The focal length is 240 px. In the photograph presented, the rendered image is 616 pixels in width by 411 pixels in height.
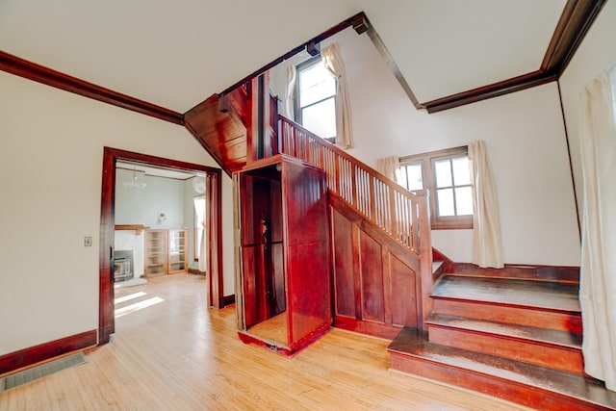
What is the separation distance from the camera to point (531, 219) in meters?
3.12

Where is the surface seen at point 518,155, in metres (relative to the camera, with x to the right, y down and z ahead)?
(2.79, -0.66, 3.21)

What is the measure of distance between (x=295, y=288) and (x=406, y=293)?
48.6 inches

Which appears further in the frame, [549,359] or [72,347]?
[72,347]

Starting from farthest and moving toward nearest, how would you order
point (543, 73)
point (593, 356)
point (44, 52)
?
point (543, 73) → point (44, 52) → point (593, 356)

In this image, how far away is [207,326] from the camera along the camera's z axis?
3344 mm

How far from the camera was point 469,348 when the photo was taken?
2.17 m

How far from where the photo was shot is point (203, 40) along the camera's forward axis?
229 cm

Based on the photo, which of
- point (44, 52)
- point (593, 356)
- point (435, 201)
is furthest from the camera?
point (435, 201)

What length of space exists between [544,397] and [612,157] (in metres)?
1.66

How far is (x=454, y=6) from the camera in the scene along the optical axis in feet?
6.75

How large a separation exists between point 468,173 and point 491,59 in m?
1.53

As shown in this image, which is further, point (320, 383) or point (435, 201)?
point (435, 201)

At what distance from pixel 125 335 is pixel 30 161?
2270mm

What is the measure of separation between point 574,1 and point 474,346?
294 centimetres

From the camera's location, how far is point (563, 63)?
8.80 feet

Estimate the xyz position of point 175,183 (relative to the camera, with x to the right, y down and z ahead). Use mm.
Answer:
(-4579, -766, 8391)

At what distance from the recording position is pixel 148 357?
2.55 meters

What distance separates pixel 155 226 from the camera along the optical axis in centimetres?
780

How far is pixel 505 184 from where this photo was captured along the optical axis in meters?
3.28

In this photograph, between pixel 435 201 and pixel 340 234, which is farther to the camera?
pixel 435 201

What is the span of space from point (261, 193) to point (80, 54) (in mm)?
2316

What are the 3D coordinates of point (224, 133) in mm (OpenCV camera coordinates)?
(-1264, -1096, 3682)
